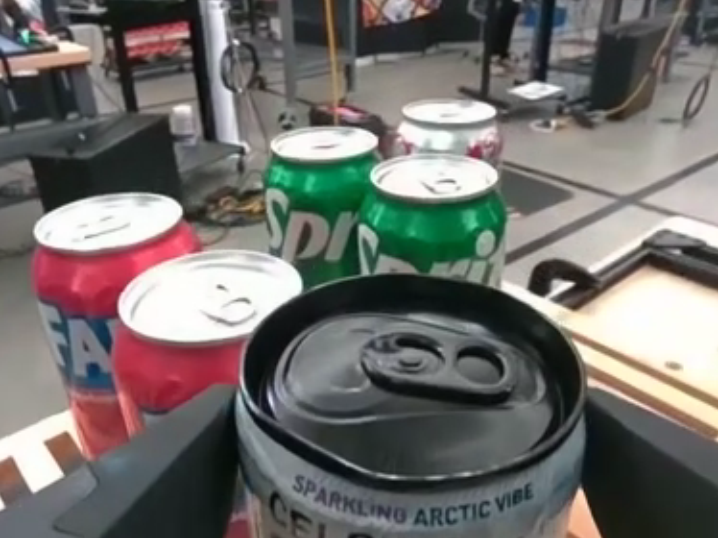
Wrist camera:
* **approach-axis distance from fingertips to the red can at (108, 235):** 12.1 cm.
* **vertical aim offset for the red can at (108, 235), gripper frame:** 0.3 cm up.
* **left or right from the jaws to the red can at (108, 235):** Left.
